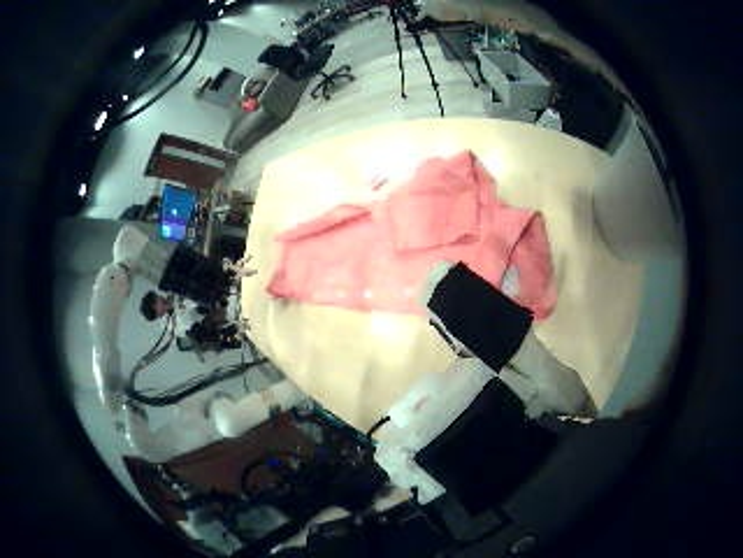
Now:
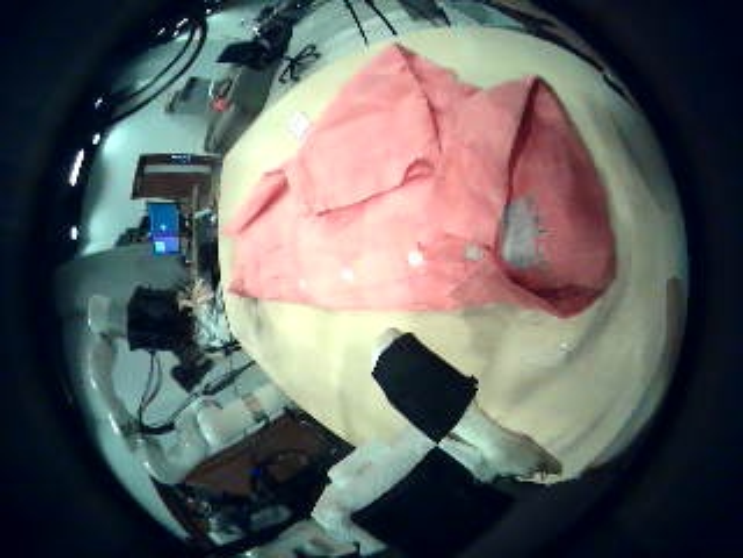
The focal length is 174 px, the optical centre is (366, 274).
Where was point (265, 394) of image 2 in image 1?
[281, 390]
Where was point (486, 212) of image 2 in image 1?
[498, 270]
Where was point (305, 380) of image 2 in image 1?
[335, 374]
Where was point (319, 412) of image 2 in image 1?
[340, 406]
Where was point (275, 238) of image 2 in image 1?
[337, 254]
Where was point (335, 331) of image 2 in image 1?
[383, 331]
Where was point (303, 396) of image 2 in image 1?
[326, 391]
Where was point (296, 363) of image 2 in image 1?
[329, 360]
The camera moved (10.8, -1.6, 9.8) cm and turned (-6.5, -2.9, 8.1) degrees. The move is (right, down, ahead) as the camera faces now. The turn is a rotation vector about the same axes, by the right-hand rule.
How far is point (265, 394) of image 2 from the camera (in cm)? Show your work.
In image 1: (281, 390)
Lens distortion: too large to triangulate
Depth by eye ≈ 41.2 cm
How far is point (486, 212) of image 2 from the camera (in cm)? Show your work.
In image 1: (498, 270)
Lens distortion: too large to triangulate
Depth by eye ≈ 8.4 cm
